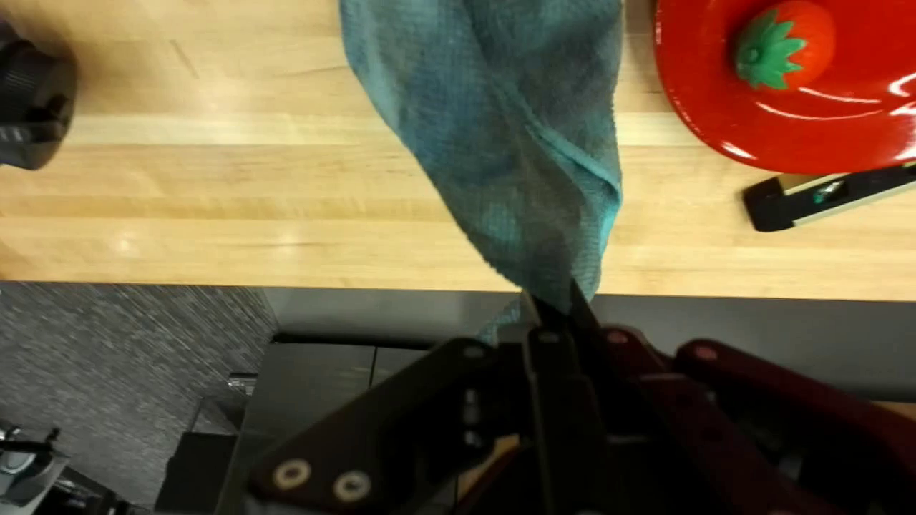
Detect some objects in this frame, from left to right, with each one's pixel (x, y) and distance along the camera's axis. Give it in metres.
1. black plastic object: [38, 89]; 0.281 m
2. black plastic object: [769, 208]; 0.369 m
3. toy strawberry: [787, 46]; 0.265 m
4. red plate: [859, 114]; 0.312 m

